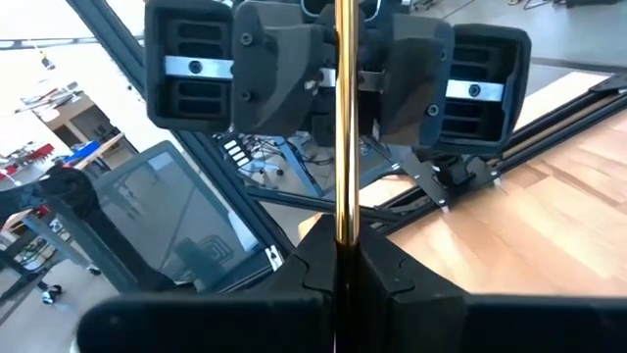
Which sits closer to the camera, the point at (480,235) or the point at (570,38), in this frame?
point at (480,235)
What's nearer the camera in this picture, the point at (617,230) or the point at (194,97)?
point at (194,97)
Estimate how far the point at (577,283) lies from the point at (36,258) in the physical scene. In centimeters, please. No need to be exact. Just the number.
455
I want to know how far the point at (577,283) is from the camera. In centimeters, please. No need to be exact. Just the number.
39
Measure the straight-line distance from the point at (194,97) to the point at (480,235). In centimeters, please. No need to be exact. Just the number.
51
